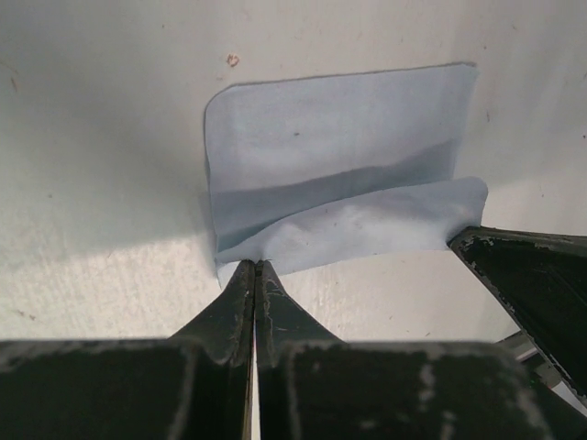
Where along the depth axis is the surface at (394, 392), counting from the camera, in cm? 3.2 cm
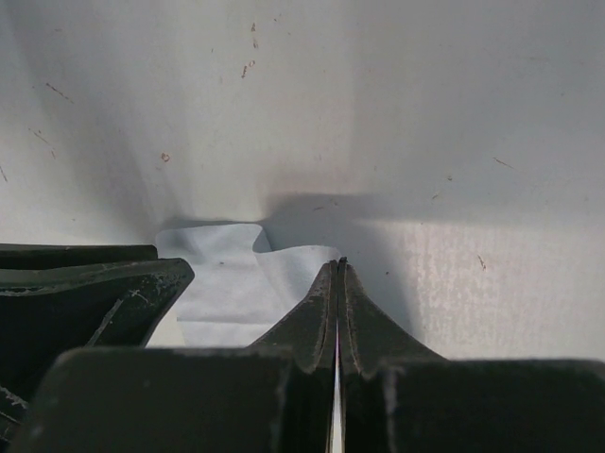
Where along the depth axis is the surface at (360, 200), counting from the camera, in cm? 16.5 cm
